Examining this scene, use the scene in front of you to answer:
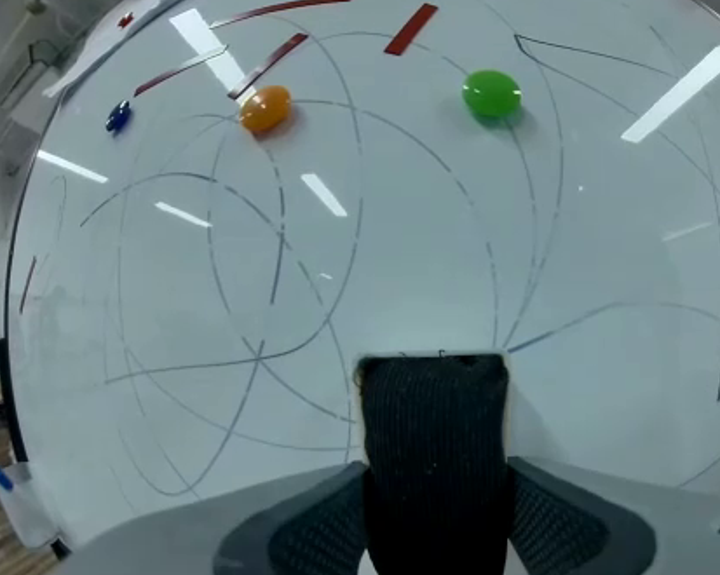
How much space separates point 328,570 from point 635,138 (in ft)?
0.806

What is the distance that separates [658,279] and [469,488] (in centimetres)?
14.1

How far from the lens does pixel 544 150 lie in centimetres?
10.6

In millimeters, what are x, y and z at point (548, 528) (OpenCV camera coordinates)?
(46, 64, 39)

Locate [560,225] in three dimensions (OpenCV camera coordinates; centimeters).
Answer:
(9.0, -3.3, 9.9)

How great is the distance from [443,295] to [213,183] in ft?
0.450

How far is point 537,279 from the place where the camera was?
99 millimetres

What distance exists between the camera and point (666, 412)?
68mm

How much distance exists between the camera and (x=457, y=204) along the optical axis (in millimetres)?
112

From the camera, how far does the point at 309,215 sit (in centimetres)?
12.7

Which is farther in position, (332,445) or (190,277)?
(190,277)

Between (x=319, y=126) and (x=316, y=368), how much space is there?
0.395 ft

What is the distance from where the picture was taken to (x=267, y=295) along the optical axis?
12.6 cm

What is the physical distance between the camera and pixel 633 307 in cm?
8.4

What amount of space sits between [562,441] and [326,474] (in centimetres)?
10.6

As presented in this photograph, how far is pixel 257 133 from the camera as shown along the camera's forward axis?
0.142 metres

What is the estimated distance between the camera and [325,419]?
0.367ft

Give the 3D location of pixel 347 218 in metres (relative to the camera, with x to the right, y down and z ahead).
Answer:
(-0.006, -0.031, 0.122)

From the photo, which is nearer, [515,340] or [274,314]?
[515,340]

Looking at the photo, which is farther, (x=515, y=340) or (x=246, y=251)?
(x=246, y=251)

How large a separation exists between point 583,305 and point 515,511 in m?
0.093
